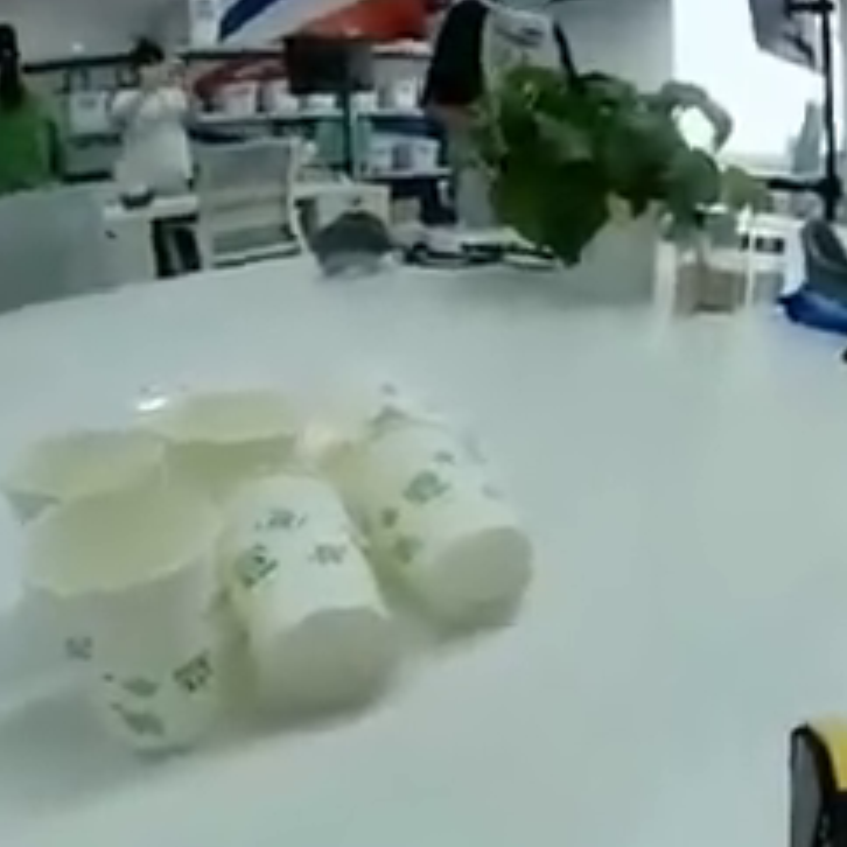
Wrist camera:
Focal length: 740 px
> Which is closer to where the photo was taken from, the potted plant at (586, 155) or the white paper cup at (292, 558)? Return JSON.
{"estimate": "white paper cup"}
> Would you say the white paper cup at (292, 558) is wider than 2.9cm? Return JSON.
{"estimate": true}
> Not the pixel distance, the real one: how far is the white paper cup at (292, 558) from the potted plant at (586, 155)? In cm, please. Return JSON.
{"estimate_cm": 68.4}
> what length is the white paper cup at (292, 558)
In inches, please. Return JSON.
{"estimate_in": 3.8}
